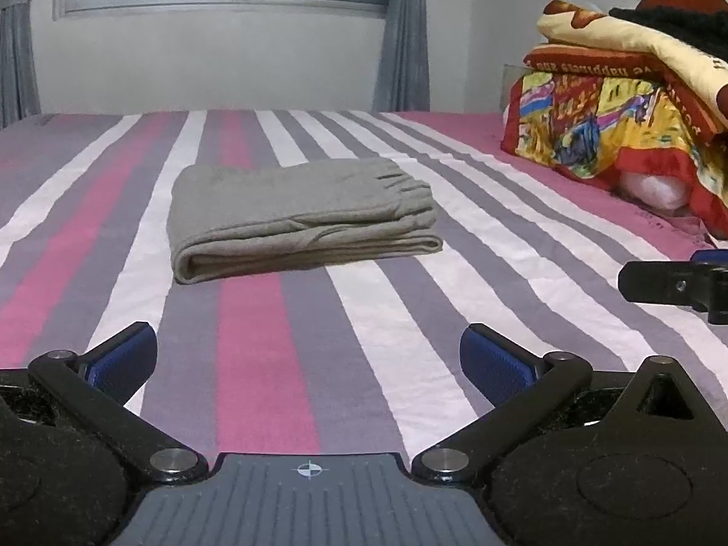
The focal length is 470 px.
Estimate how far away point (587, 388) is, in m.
0.078
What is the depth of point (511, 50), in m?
1.819
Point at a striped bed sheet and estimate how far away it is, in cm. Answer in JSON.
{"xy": [33, 244], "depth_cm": 44.4}
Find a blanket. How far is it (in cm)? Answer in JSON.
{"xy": [236, 221], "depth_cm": 43.2}
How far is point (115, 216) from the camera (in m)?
0.554
